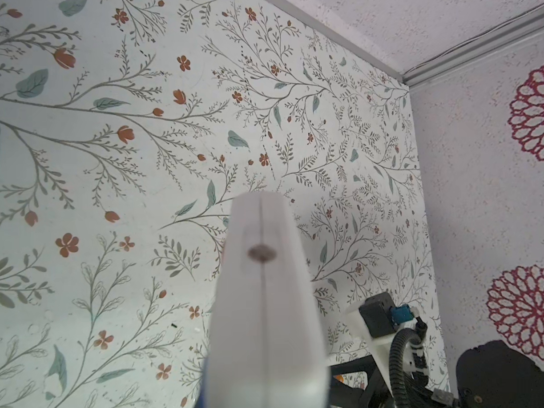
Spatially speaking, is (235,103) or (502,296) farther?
(502,296)

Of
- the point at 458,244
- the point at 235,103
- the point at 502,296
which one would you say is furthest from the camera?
the point at 458,244

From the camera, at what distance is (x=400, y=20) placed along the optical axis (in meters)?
0.600

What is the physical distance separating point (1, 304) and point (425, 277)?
0.701 metres

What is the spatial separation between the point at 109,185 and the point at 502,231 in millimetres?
756

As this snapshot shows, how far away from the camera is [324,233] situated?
458 millimetres

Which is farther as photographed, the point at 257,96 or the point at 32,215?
the point at 257,96

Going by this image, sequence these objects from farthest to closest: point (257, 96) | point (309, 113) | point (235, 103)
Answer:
point (309, 113) > point (257, 96) > point (235, 103)

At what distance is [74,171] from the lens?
0.249 m

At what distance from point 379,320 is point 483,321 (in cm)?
54.6

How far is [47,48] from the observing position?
247 mm

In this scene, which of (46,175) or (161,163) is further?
(161,163)

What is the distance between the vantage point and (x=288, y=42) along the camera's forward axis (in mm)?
461

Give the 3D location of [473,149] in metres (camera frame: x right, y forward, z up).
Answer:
(0.463, 0.702, 0.118)

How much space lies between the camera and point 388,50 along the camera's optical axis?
0.691 metres

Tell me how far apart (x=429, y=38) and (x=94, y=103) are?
689 mm

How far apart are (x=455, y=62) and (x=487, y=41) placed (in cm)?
6.5

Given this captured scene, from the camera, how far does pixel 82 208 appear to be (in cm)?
24.9

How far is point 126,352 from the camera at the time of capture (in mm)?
257

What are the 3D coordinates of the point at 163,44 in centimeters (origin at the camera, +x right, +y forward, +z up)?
(-11.9, 31.9, 16.2)

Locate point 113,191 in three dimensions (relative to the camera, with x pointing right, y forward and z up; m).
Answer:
(-0.144, 0.267, 0.010)

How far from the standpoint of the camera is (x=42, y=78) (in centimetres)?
24.2

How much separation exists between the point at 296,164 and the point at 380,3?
356 mm
